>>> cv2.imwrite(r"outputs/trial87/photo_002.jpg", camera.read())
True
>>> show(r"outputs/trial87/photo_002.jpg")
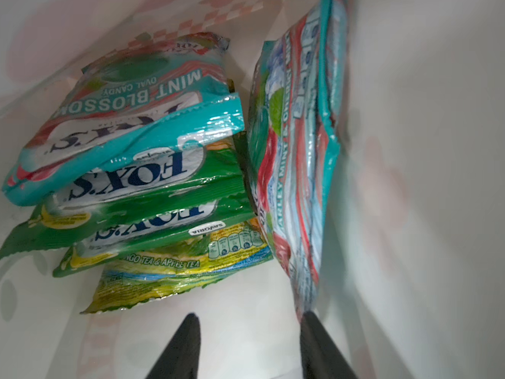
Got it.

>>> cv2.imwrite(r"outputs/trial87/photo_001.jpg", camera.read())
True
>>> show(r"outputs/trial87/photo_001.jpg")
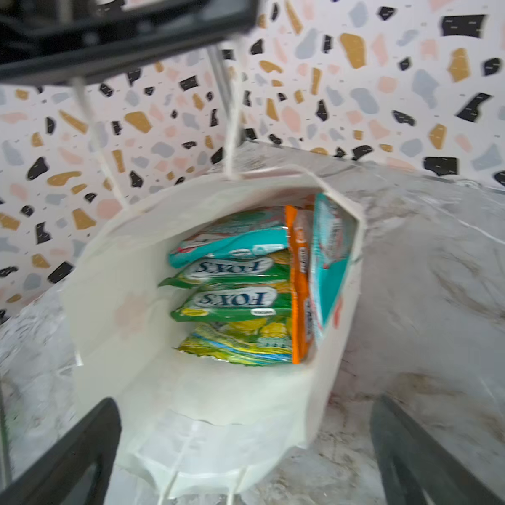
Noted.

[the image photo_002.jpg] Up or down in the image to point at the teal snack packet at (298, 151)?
up
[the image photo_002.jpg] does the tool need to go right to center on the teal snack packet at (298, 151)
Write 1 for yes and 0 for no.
1
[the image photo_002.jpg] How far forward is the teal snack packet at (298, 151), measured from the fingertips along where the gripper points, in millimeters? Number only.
41
